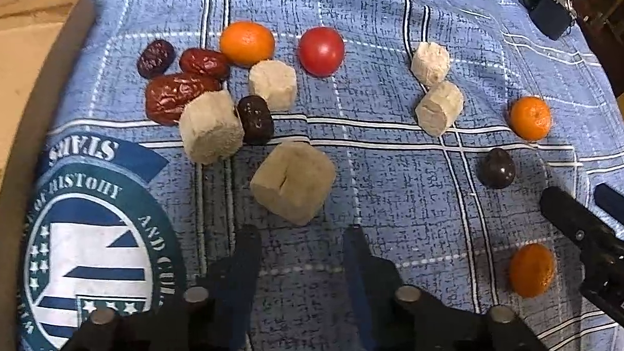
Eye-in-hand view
> Teleop here, how wide is the beige block at x=293, y=181 so I can set the jaws?
Options: 33mm | 60mm
33mm
> Can you tell how far the red-brown date at x=170, y=92 is from the camera?
Options: 151mm | 100mm
151mm
> What distance separates the beige block at x=293, y=181 from the camera?
Options: 87mm | 135mm
135mm
> distance from the red-brown date at x=170, y=92 to the beige block at x=293, y=181?
Options: 79mm | 132mm
79mm
